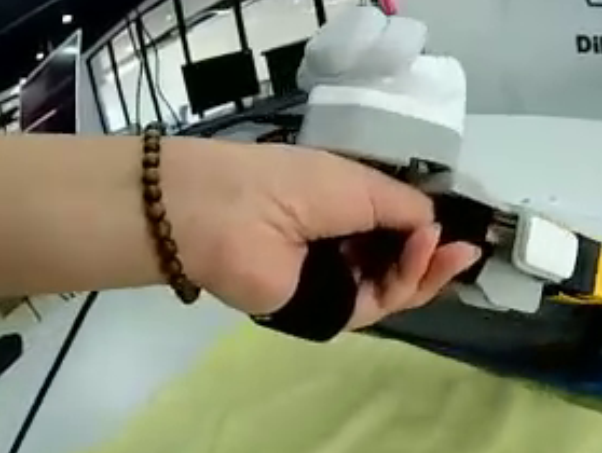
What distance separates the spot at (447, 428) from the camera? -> 8.4 inches.
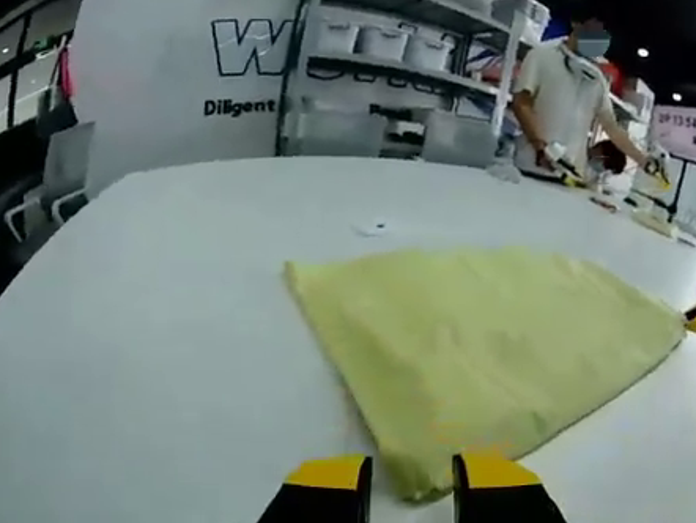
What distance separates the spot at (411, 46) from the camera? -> 73.5 inches.
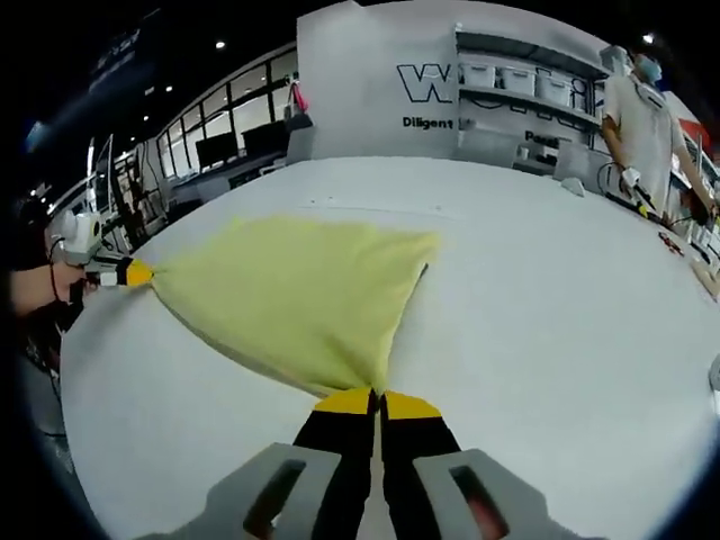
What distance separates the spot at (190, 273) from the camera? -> 9.5 inches.
